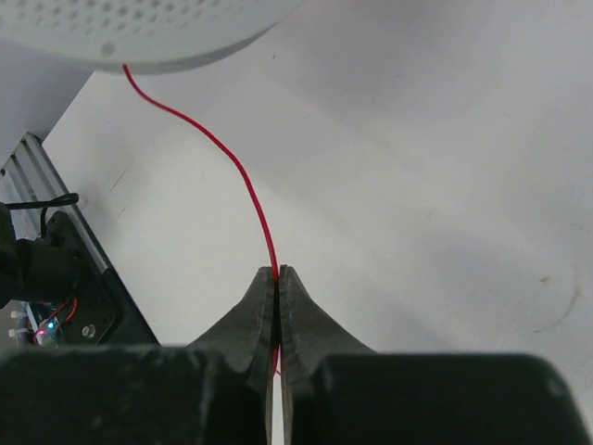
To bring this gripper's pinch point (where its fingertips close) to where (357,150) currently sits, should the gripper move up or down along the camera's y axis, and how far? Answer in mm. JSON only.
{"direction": "up", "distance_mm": 75}

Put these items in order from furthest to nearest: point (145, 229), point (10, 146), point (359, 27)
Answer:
1. point (10, 146)
2. point (145, 229)
3. point (359, 27)

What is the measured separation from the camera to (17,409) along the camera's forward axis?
2.8 centimetres

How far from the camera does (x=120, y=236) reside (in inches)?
16.58

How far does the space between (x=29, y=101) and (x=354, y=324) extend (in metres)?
0.607

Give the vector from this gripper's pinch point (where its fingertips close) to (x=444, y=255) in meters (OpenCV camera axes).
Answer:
(0.105, 0.004, 0.113)

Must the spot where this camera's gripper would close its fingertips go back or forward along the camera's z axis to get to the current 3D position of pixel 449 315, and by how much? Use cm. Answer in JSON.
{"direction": "forward", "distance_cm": 10.1}

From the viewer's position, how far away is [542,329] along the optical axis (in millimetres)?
226

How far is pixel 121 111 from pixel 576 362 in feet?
1.682

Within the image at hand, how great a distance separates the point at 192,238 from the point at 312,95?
17.2 centimetres

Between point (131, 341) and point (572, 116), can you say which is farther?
point (131, 341)

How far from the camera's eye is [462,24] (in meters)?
0.309

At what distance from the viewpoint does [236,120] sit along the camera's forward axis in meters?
0.391

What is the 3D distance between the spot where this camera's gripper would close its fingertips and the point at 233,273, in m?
0.194

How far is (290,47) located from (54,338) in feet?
1.276

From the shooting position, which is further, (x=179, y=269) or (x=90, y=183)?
(x=90, y=183)

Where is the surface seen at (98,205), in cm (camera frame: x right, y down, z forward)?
(-23.6, -2.1, 45.7)

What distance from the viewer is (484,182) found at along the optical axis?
0.870 ft

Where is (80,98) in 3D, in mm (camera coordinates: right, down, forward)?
(-314, -179, 555)

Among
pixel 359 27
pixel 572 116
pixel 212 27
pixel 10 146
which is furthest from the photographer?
pixel 10 146

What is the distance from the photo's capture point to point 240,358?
67 millimetres

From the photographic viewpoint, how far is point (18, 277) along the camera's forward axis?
0.358 m

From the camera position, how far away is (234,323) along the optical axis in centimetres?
8.8

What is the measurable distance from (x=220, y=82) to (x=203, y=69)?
0.038 m

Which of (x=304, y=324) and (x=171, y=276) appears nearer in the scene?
(x=304, y=324)

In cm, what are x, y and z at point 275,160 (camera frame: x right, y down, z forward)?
(-2.0, -5.6, 35.3)

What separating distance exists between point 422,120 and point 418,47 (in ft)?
0.221
